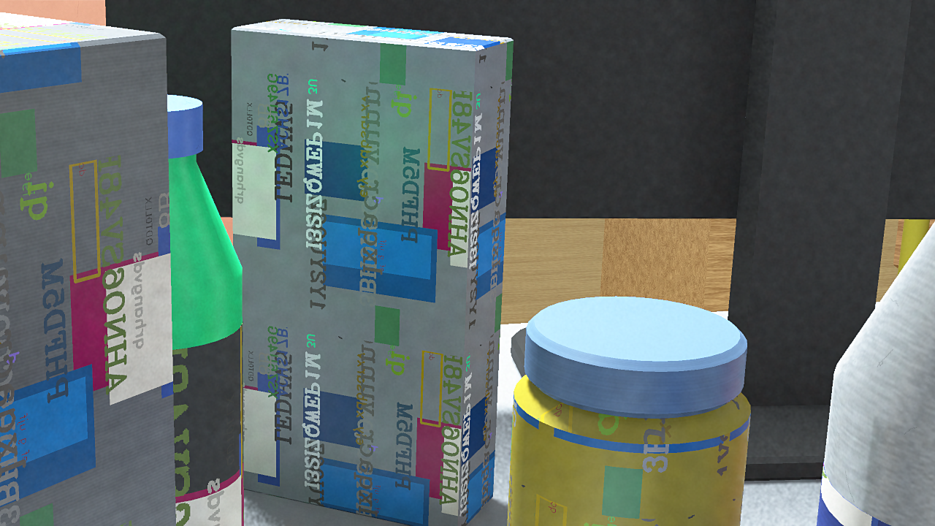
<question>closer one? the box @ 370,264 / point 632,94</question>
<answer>the box @ 370,264</answer>
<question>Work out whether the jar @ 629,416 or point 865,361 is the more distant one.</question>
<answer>That's the jar @ 629,416.</answer>
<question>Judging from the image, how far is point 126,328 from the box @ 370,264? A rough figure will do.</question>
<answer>Looks like 224 millimetres.</answer>
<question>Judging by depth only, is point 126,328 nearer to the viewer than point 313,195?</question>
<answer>Yes.</answer>
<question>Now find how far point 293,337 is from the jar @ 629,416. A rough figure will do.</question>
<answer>Roughly 182 millimetres.</answer>
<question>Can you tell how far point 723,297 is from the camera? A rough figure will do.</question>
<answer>I'd say 2655 millimetres.</answer>
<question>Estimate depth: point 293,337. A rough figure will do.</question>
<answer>The camera is 504 millimetres from point 293,337.</answer>
